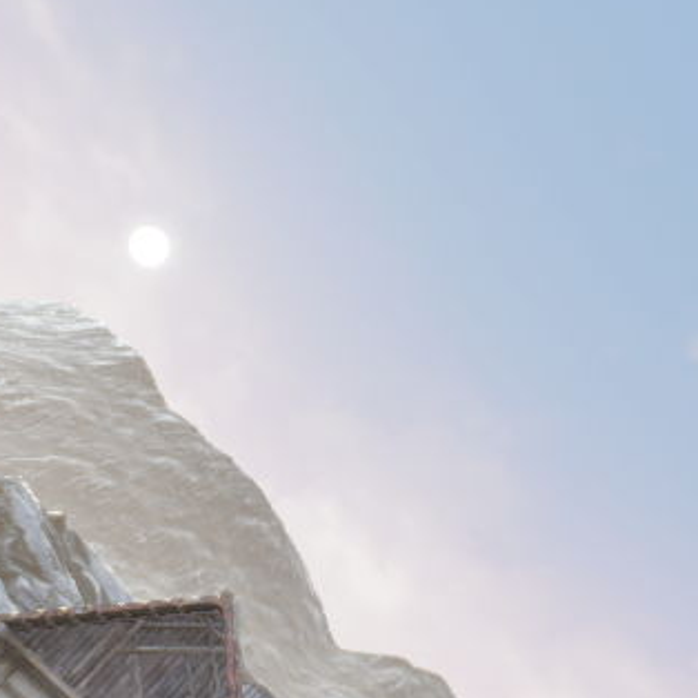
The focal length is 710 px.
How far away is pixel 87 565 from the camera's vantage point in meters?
31.6

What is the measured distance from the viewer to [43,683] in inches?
460

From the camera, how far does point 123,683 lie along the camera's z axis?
11.7 metres

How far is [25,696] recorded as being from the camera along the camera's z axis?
11.6 m

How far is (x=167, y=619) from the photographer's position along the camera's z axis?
12.4m

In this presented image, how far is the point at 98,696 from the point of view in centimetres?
1149

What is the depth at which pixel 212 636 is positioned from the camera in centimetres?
1227
